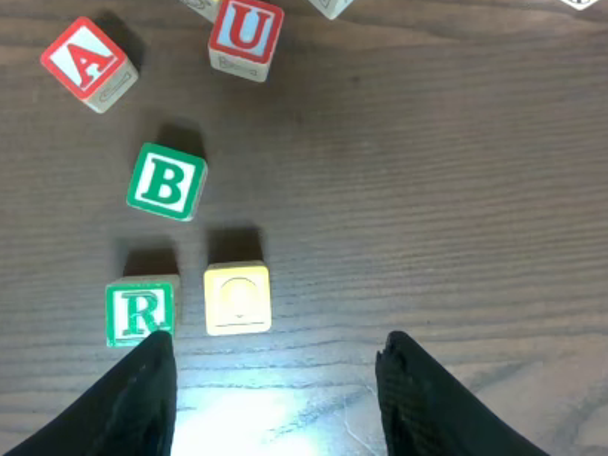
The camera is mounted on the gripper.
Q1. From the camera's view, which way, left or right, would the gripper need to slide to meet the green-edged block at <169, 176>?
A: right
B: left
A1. B

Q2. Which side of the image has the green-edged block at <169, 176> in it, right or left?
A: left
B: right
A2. A

